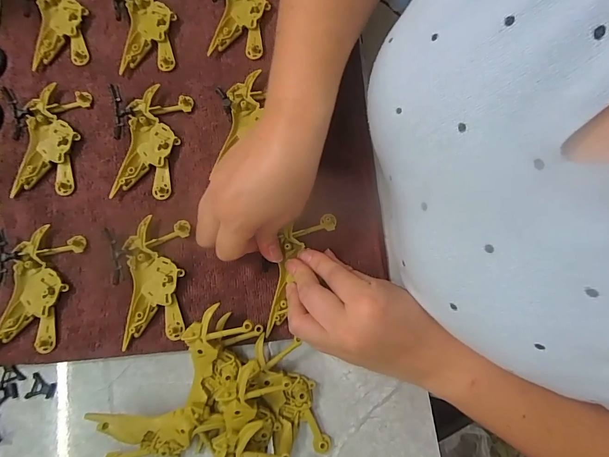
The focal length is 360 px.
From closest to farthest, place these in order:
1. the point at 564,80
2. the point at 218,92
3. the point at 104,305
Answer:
the point at 564,80 → the point at 104,305 → the point at 218,92

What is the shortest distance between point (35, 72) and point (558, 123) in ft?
1.385

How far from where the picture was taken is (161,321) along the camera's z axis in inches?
11.70

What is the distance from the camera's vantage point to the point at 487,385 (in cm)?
24.2

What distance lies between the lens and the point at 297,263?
0.288 metres

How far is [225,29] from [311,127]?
0.568 ft

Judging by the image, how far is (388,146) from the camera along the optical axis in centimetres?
24.7

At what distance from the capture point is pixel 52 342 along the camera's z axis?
11.56 inches

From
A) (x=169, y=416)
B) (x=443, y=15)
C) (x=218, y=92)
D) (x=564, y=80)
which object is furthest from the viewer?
(x=218, y=92)

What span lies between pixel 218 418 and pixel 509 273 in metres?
0.228

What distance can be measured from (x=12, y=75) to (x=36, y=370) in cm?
27.5

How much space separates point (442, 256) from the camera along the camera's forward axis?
213 millimetres

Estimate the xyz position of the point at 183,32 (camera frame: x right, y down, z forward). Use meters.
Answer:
(-0.118, -0.190, 0.345)

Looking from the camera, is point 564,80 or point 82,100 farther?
point 82,100

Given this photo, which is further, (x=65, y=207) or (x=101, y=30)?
(x=101, y=30)

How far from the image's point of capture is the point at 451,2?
191 millimetres

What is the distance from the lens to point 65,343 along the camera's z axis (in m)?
0.295

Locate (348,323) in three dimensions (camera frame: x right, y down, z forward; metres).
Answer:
(0.029, 0.064, 0.238)

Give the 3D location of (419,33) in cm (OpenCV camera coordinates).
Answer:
(6.9, -11.7, 21.3)

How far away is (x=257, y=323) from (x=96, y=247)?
6.14 inches

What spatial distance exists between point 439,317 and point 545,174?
0.108m

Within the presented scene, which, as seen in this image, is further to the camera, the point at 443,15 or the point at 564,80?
the point at 443,15

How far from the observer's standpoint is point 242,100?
32.3 cm
